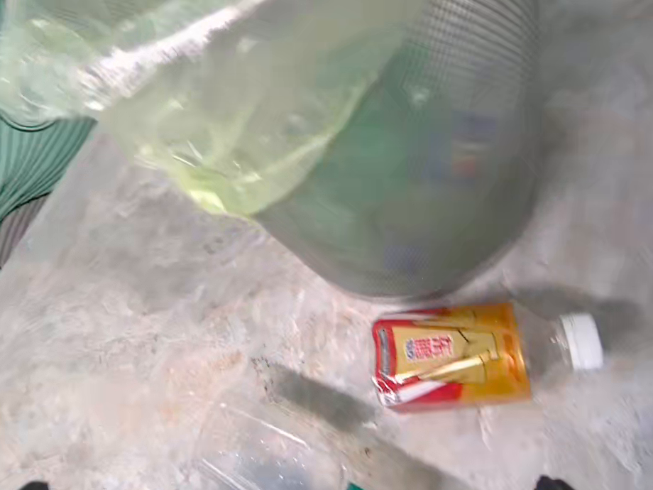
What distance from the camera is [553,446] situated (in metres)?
0.31

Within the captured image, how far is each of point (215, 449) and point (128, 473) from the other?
92mm

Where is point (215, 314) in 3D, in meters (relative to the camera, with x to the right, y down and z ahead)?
(-0.108, 0.063, 0.458)

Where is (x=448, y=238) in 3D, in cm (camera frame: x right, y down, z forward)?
(7.7, -0.4, 31.6)

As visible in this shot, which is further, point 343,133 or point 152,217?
point 152,217

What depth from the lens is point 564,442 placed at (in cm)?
30.8

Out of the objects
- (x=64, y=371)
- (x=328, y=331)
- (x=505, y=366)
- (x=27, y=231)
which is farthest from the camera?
(x=27, y=231)

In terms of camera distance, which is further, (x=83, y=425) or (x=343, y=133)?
(x=83, y=425)

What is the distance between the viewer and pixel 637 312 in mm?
325

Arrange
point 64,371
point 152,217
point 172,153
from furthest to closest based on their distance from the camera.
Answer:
1. point 152,217
2. point 64,371
3. point 172,153

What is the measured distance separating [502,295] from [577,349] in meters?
0.08

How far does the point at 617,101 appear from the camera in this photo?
1.287 feet

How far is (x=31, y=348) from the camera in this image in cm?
54.7

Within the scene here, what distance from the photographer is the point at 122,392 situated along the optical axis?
463mm

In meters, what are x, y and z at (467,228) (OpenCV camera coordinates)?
(0.089, -0.010, 0.318)

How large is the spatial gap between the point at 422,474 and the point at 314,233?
172mm

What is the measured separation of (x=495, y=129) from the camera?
0.27 meters

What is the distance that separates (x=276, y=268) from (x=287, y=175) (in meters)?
0.24

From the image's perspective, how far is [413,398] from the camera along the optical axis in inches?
12.04

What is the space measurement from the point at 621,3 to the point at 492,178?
0.835 feet

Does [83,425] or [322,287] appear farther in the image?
[83,425]

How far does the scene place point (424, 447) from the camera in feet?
1.10

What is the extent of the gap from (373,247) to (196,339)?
23.1 cm
